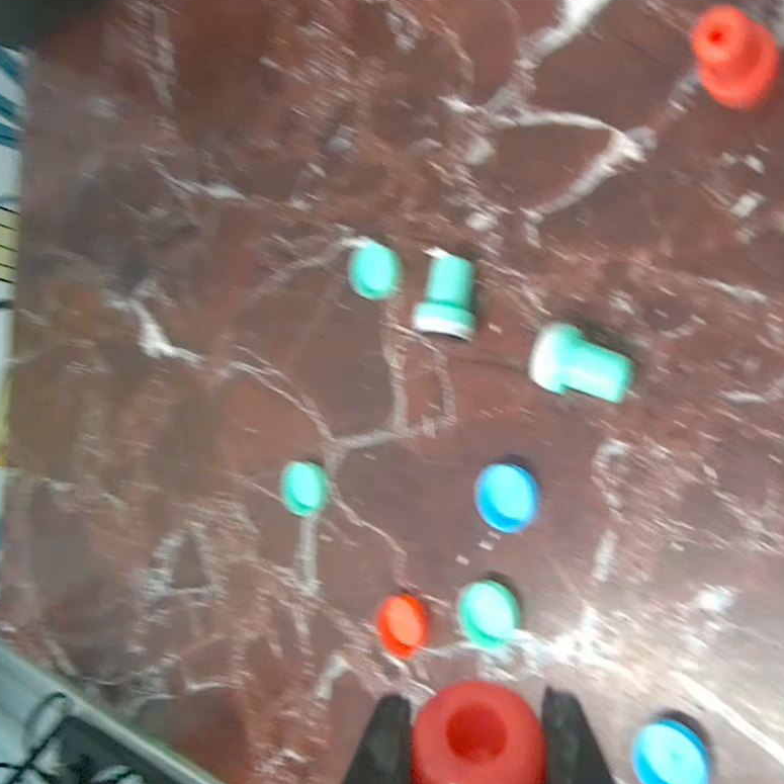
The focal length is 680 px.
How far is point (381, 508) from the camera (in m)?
0.352
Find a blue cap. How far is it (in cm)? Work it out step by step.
Pixel: (673, 756)
Edge pixels: (633, 763), (710, 763)
Apparent span = 710 − 633 = 77 px
Real span ≈ 2.9 cm
Depth = focal length × real span / apparent span = 680 × 2.9 / 77 = 25.6 cm
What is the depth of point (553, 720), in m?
0.086
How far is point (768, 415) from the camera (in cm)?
25.0
